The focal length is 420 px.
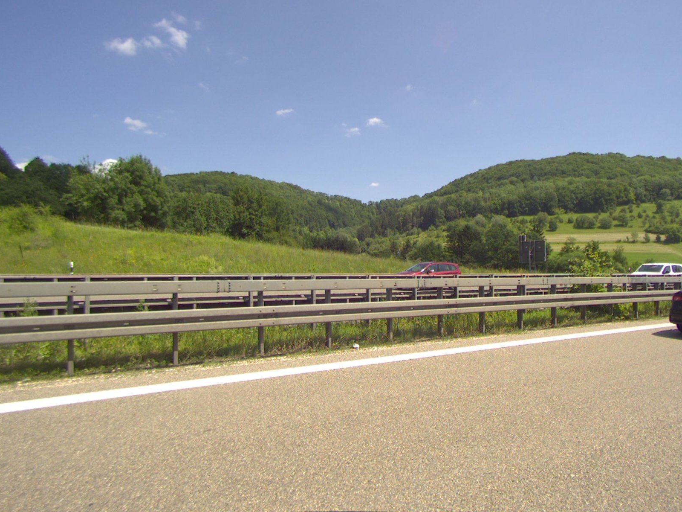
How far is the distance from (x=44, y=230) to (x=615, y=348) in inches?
1231

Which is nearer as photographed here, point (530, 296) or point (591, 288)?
point (530, 296)

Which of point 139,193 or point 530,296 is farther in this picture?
point 139,193

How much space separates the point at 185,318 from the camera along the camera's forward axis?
20.5ft

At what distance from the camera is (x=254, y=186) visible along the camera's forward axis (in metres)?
65.2

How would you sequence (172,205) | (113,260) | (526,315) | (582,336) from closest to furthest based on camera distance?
(582,336) < (526,315) < (113,260) < (172,205)

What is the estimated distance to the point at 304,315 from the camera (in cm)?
711

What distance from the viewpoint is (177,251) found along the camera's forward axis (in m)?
28.9

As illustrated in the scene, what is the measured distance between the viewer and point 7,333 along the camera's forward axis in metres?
5.17

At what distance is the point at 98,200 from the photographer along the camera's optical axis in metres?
49.6

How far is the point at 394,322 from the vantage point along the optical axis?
9033 millimetres

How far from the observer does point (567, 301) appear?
10688mm

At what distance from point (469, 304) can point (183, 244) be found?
25.2 meters

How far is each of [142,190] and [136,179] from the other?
2639 mm

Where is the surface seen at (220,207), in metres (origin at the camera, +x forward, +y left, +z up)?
(59.63, 16.99, 6.63)

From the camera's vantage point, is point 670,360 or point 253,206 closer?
point 670,360

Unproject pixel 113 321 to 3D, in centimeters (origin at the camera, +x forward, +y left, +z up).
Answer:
(576, 310, -86)

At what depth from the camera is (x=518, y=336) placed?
813 centimetres

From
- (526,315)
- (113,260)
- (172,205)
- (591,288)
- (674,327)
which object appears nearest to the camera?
(674,327)

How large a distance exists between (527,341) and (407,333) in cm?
228

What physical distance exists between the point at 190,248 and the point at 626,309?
25495mm

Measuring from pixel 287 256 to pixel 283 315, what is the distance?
81.4ft

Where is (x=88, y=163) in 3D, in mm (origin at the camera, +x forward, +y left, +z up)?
(50179, 29745, 10505)
